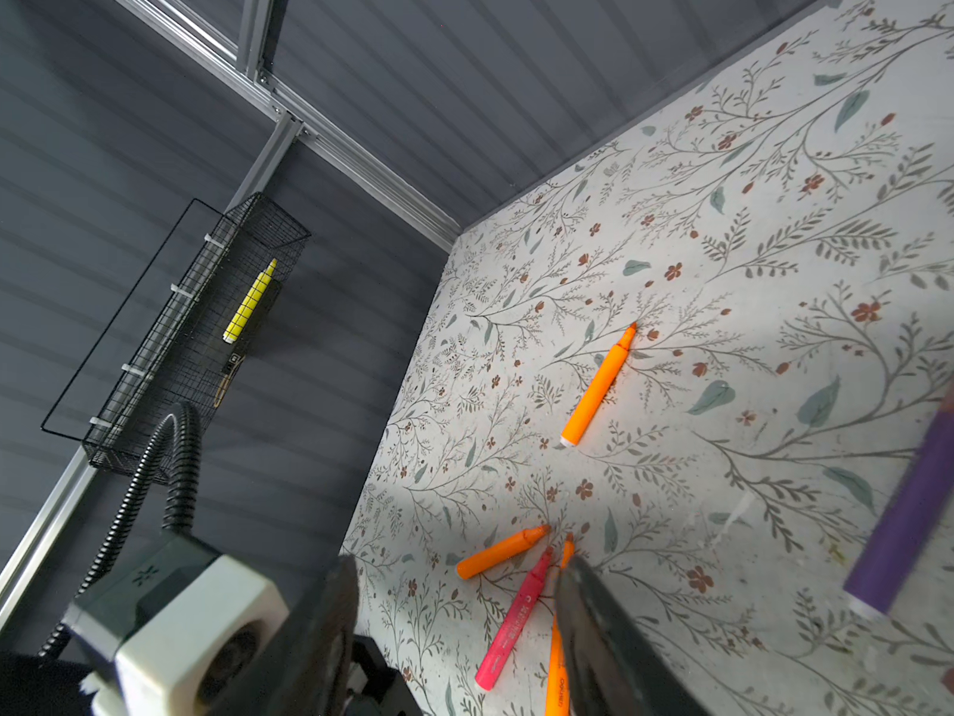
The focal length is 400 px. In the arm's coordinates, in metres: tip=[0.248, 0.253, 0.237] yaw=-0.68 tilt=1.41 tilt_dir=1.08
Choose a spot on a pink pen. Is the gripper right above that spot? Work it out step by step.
Pink pen: pixel (493, 664)
Where the gripper would land: (816, 707)
Gap right in the picture ≈ -0.205 m
Gap up in the picture ≈ 0.050 m
Picture right, in the arm's axes = (cos(yaw), sin(yaw)) = (cos(-0.68), sin(-0.68)) = (0.778, -0.629)
Picture up, in the arm's axes = (-sin(yaw), cos(yaw)) = (0.629, 0.778)
Move = gap right × picture right + gap up × picture up = -0.205 × (0.778, -0.629) + 0.050 × (0.629, 0.778) = (-0.128, 0.168) m
Target = tip + move = (0.248, 0.253) + (-0.128, 0.168) = (0.120, 0.421) m
Length of the move = √((-0.128)² + 0.168²) = 0.211 m
Lined up (within 0.02 m)? 0.211 ≥ 0.02, so no
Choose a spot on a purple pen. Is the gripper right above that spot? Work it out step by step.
Purple pen: pixel (898, 538)
Where the gripper would land: (816, 707)
Gap right in the picture ≈ 0.070 m
Gap up in the picture ≈ 0.046 m
Picture right, in the arm's axes = (cos(yaw), sin(yaw)) = (cos(-0.68), sin(-0.68)) = (0.778, -0.629)
Picture up, in the arm's axes = (-sin(yaw), cos(yaw)) = (0.629, 0.778)
Move = gap right × picture right + gap up × picture up = 0.070 × (0.778, -0.629) + 0.046 × (0.629, 0.778) = (0.083, -0.008) m
Target = tip + move = (0.248, 0.253) + (0.083, -0.008) = (0.331, 0.245) m
Length of the move = √(0.083² + (-0.008)²) = 0.083 m
Lined up (within 0.02 m)? 0.083 ≥ 0.02, so no
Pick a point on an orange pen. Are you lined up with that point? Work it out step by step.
Orange pen: pixel (521, 540)
Where the gripper would land: (816, 707)
Gap right in the picture ≈ -0.158 m
Gap up in the picture ≈ 0.127 m
Picture right, in the arm's axes = (cos(yaw), sin(yaw)) = (cos(-0.68), sin(-0.68)) = (0.778, -0.629)
Picture up, in the arm's axes = (-sin(yaw), cos(yaw)) = (0.629, 0.778)
Move = gap right × picture right + gap up × picture up = -0.158 × (0.778, -0.629) + 0.127 × (0.629, 0.778) = (-0.043, 0.198) m
Target = tip + move = (0.248, 0.253) + (-0.043, 0.198) = (0.205, 0.451) m
Length of the move = √((-0.043)² + 0.198²) = 0.203 m
Lined up (within 0.02 m)? 0.203 ≥ 0.02, so no
